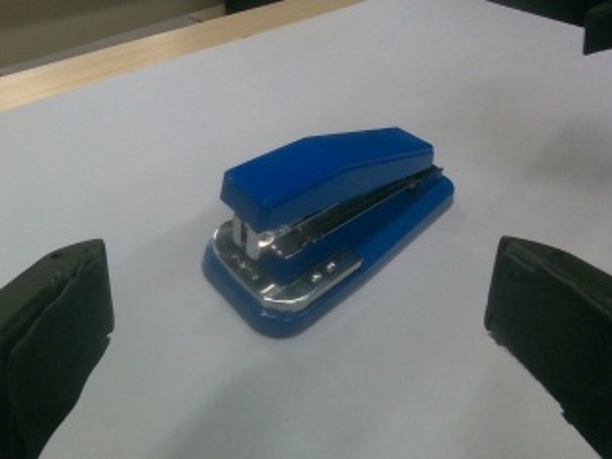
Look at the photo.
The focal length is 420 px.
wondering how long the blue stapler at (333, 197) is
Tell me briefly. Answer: It's about 11.3 cm long.
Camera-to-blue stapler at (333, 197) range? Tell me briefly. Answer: Approximately 15.7 cm.
